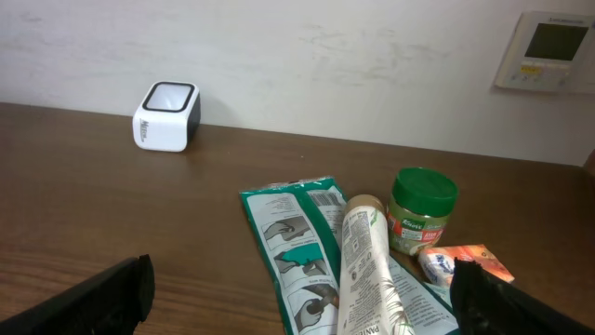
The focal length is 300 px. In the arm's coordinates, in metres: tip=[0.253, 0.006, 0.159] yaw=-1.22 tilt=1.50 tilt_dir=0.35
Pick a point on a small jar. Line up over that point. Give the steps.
Small jar: pixel (424, 195)
Going straight down, the gripper lands: below the image
Error right in the image: about 0.136 m
Error up in the image: about 0.189 m
Image right, in the arm's axes = (cos(yaw), sin(yaw)) = (cos(-1.22), sin(-1.22)) = (0.344, -0.939)
Image up, in the arm's axes = (-sin(yaw), cos(yaw)) = (0.939, 0.344)
Move = error right * image right + error up * image up = 0.136 * (0.344, -0.939) + 0.189 * (0.939, 0.344) = (0.224, -0.063) m
Target = tip + move = (0.253, 0.006) + (0.224, -0.063) = (0.477, -0.057) m
Distance to move = sqrt(0.224^2 + (-0.063)^2) = 0.233 m
Lined up to begin with (within 0.02 m)? 0.233 >= 0.02, so no
